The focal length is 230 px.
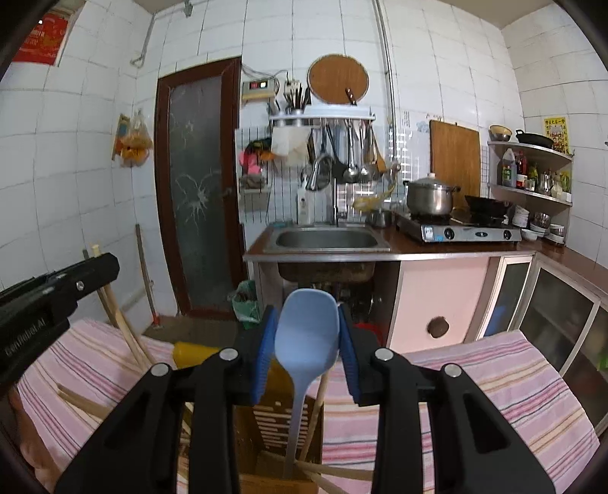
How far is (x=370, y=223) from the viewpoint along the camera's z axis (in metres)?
1.316

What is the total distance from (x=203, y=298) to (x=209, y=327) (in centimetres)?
22.7

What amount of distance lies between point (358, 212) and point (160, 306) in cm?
170.1

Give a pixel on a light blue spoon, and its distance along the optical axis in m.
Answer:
(307,338), 0.106 m

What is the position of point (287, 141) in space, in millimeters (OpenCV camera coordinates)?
(-90, -559, 1119)

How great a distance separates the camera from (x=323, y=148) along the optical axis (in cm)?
122.2

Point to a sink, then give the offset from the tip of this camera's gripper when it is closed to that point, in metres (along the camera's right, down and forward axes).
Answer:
(327, 239), offset (0.101, -0.082, 0.933)

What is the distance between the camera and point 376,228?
1.224 metres

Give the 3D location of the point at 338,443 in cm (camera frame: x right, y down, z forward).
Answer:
(4.0, 23.2, 20.7)

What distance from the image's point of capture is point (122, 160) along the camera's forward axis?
119.2 cm

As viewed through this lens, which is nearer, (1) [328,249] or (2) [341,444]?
(2) [341,444]

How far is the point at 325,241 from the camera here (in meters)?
1.048

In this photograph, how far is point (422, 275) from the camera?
36.19 inches

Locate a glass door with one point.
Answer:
[198, 182]

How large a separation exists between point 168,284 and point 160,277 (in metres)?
0.083

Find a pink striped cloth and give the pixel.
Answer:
(507, 386)

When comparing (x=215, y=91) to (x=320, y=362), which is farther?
(x=215, y=91)

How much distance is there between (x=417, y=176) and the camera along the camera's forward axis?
1294 millimetres

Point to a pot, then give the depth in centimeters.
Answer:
[431,197], 95.0 centimeters

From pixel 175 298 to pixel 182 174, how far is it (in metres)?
0.955

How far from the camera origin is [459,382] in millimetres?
57
